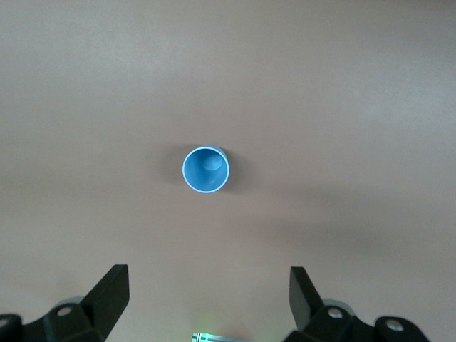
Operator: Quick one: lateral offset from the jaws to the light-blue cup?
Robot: 3.2 cm left
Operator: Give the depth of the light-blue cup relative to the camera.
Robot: 56.4 cm
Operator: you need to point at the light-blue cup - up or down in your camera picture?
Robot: up
